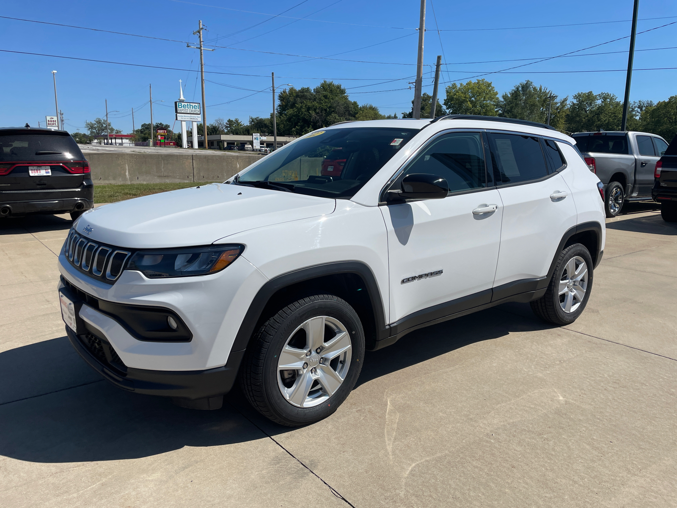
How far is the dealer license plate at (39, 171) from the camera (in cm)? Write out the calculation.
Edges: (28, 171), (51, 171)
True size ≈ 36.0 cm
Size in the image = 51 - 28 = 23 px
Focal length ≈ 510 px
Depth = focal length * true size / size in the image = 510 * 36.0 / 23 = 798.3 cm
